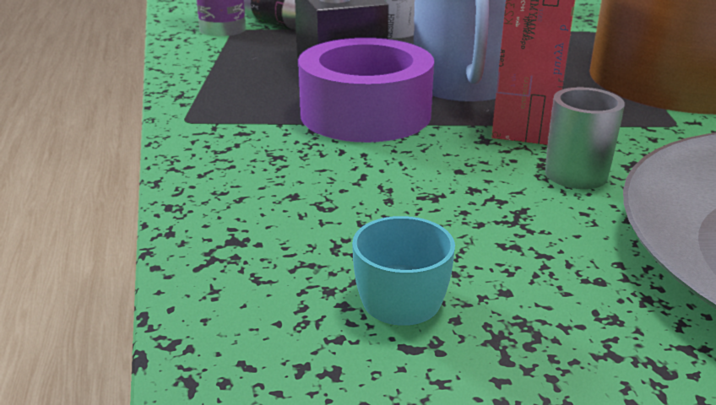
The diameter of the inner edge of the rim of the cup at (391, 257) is 4.8 cm.
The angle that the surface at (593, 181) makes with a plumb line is 3°.
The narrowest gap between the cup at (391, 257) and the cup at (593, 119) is 14.7 cm.
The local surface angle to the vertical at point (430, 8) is 1°.
